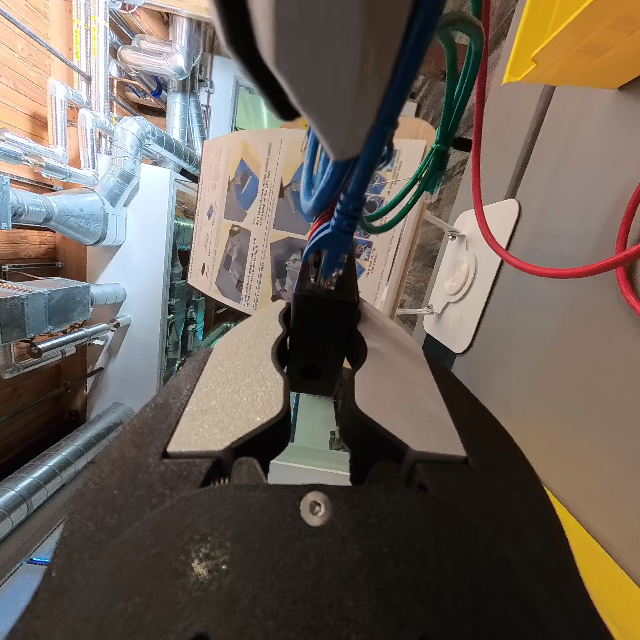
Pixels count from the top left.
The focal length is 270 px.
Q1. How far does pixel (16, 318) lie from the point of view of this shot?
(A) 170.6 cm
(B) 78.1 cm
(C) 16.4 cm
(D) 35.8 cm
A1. A

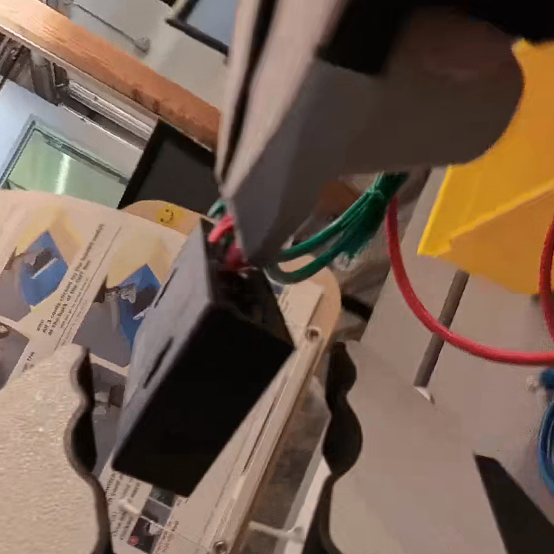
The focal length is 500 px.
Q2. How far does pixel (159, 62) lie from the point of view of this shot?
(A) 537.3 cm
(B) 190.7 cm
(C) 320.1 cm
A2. A

